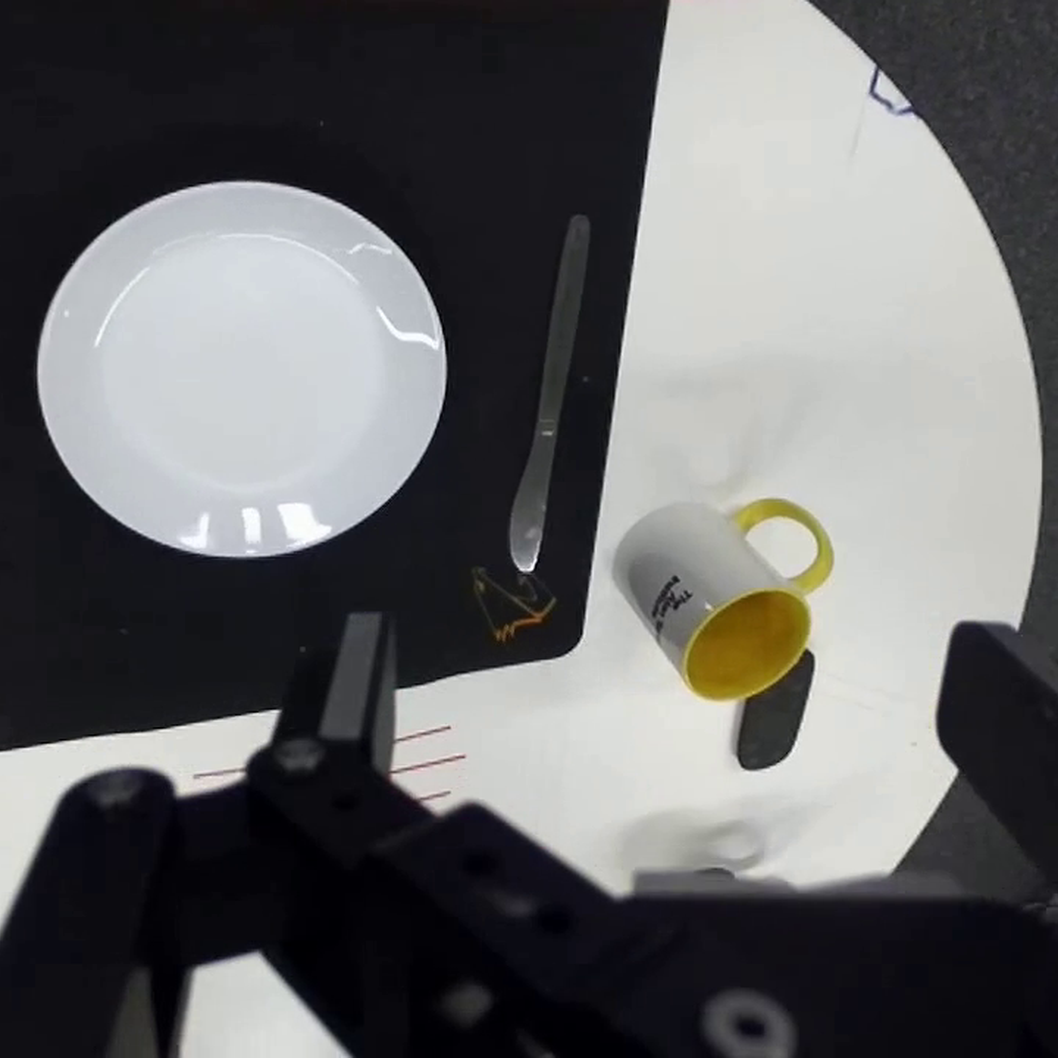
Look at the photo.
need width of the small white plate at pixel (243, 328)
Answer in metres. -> 0.190 metres
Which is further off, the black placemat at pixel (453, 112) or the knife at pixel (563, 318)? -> the knife
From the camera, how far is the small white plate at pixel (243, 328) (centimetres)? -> 47.5 centimetres
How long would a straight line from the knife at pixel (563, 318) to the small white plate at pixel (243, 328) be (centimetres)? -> 16.6 centimetres
